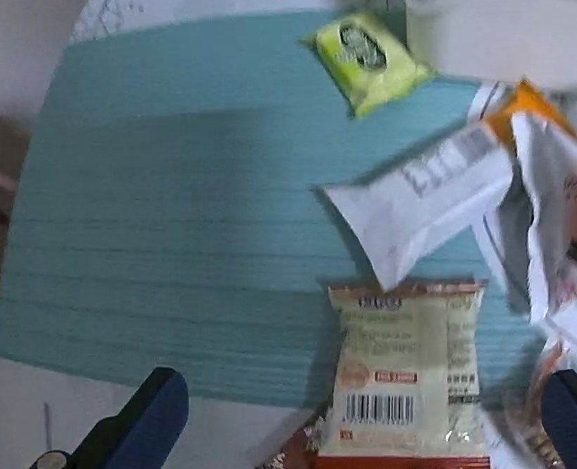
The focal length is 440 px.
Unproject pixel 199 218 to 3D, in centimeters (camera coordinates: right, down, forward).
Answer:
(-4.5, -0.8, 21.5)

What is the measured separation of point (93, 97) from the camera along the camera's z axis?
0.847ft

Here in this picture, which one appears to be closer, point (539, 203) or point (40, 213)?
point (539, 203)

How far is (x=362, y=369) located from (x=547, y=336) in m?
0.088

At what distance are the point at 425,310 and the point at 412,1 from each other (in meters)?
0.133

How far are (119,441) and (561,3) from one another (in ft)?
0.680

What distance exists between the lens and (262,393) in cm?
18.4

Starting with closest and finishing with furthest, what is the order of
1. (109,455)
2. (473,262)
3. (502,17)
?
1. (109,455)
2. (502,17)
3. (473,262)

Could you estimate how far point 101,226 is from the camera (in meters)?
0.226

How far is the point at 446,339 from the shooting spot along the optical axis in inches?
6.26

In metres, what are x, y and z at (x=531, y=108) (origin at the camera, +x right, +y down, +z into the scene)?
(0.117, -0.064, 0.182)

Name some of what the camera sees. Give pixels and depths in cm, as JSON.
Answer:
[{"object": "white packet", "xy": [423, 196], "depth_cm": 17.6}, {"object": "beige barcode packet", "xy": [405, 374], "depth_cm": 15.5}, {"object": "green packet", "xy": [367, 58], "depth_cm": 20.9}]

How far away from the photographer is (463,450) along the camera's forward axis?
0.461ft

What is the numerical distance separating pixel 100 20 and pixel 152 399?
302mm

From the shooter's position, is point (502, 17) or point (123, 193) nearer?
point (502, 17)

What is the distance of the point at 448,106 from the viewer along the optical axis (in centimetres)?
20.9

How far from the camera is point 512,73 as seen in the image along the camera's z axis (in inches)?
7.53

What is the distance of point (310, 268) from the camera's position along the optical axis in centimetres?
19.7
